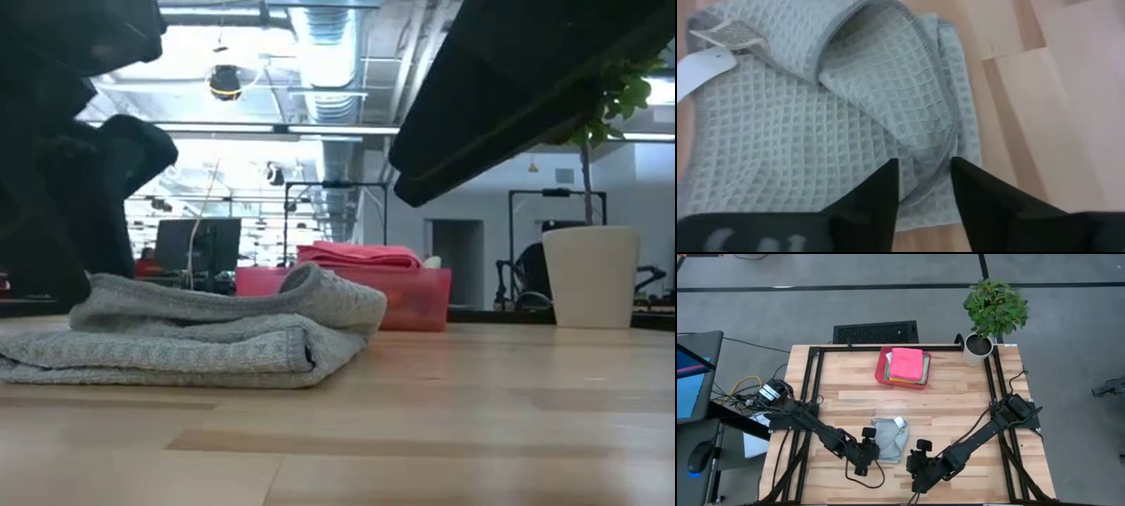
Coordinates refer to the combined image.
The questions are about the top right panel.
Up or down, in the image from the gripper's camera, to point the fingers at the white tag at (x=706, y=59)?
up
What's the forward offset of the white tag at (x=706, y=59) from the fingertips along the tool axis (centimetres)? Leave out the unit.
5.9
Is the white tag at (x=706, y=59) to your left, gripper-wise?
Yes
